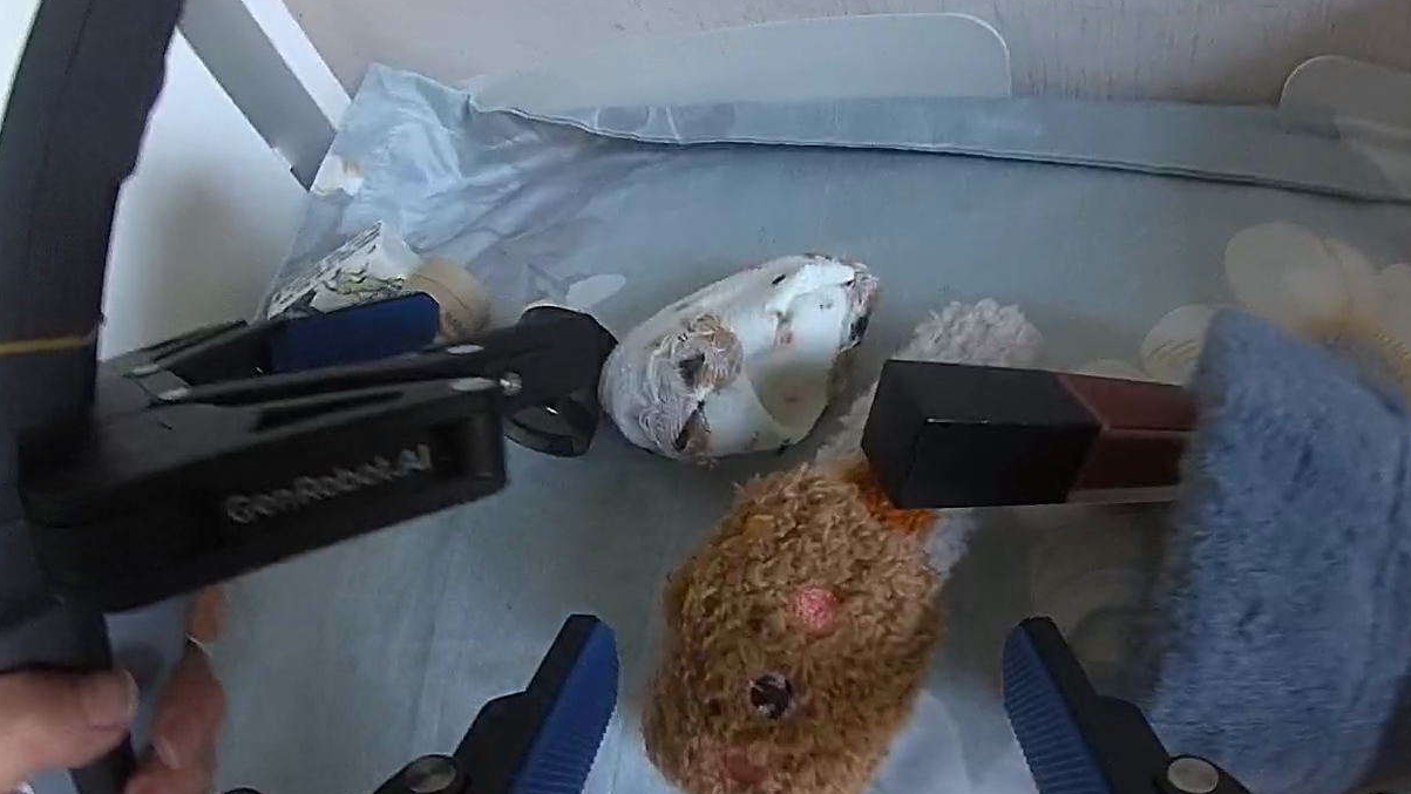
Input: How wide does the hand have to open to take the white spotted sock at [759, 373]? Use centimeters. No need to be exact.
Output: It's about 5 centimeters across.
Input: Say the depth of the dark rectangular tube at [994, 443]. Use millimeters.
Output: About 127 millimeters.
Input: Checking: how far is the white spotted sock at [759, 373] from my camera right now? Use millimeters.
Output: Maybe 183 millimeters.
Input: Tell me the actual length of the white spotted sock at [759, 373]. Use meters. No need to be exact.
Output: Best guess, 0.08 meters.
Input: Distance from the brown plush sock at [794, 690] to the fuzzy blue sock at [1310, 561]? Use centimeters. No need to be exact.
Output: Straight line: 9 centimeters.
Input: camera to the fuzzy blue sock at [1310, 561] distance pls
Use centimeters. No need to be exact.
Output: About 10 centimeters from the camera.
